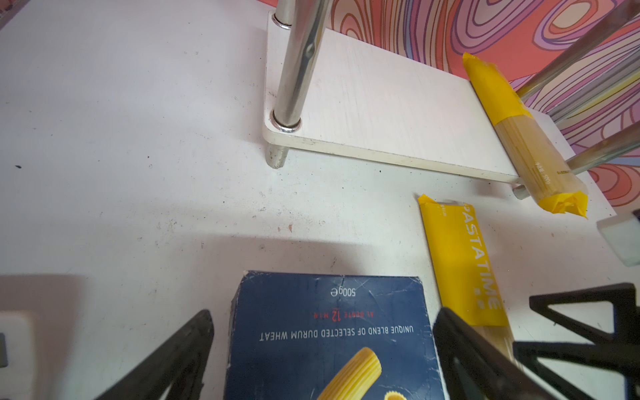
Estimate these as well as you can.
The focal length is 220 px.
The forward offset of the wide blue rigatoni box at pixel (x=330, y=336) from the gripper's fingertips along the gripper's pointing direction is 1.1 inches.
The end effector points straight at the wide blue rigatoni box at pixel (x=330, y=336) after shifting 0.2 inches to the right and 2.0 inches down.
